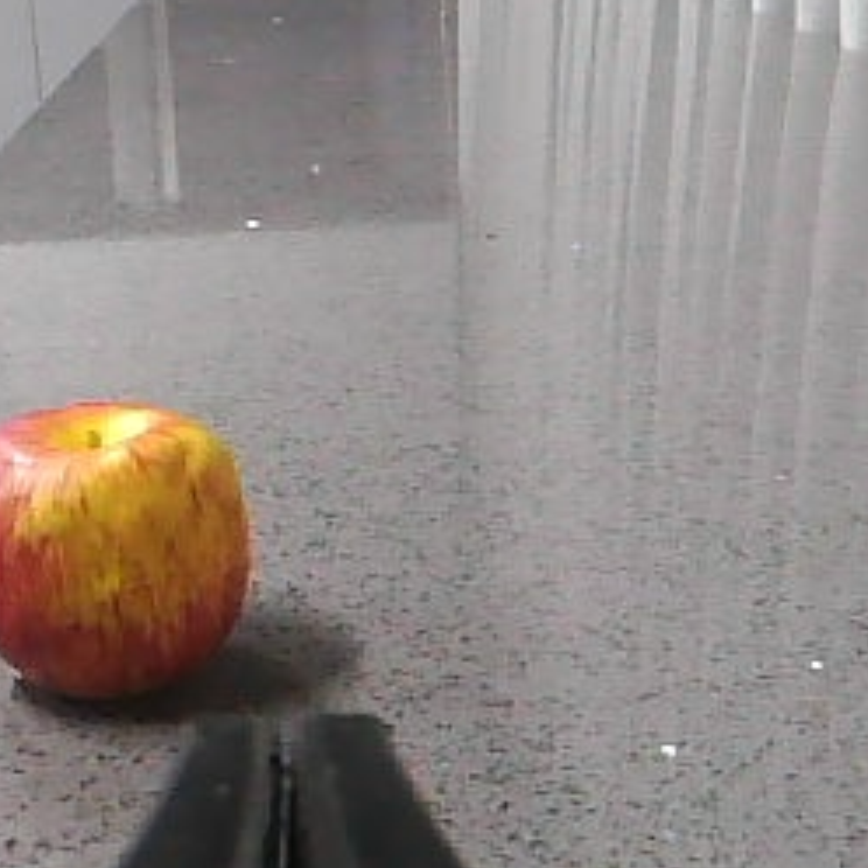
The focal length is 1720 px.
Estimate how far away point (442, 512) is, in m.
0.525
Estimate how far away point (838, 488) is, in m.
0.533
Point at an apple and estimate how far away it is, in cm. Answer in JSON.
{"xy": [106, 544], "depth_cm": 39.3}
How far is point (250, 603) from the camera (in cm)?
46.9
